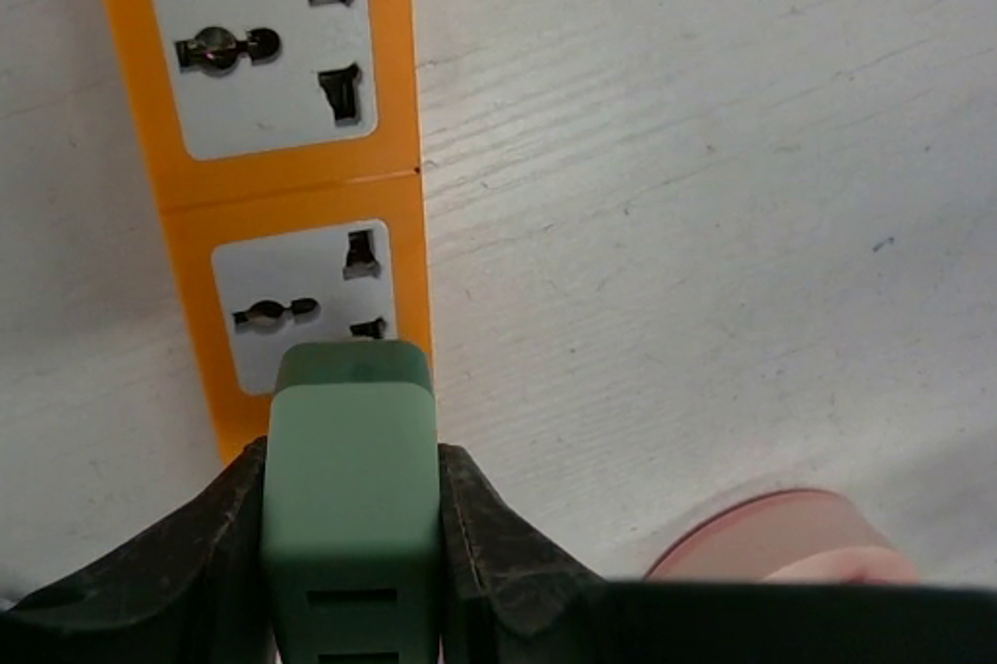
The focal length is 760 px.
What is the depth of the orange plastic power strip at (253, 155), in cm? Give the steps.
Real size ≈ 4.8 cm
Endpoints: (153, 182), (417, 113)
Apparent size = √((417 − 153)² + (182 − 113)²) = 273 px
Distance = focal length × real size ÷ apparent size = 760 × 4.8 ÷ 273 = 13.4 cm
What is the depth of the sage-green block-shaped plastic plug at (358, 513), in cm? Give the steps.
Real size ≈ 2.4 cm
Endpoints: (264, 513), (438, 513)
Apparent size = 438 − 264 = 174 px
Distance = focal length × real size ÷ apparent size = 760 × 2.4 ÷ 174 = 10.5 cm
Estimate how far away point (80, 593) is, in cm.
7.2
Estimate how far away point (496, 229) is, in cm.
18.6
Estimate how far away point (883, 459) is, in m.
0.272
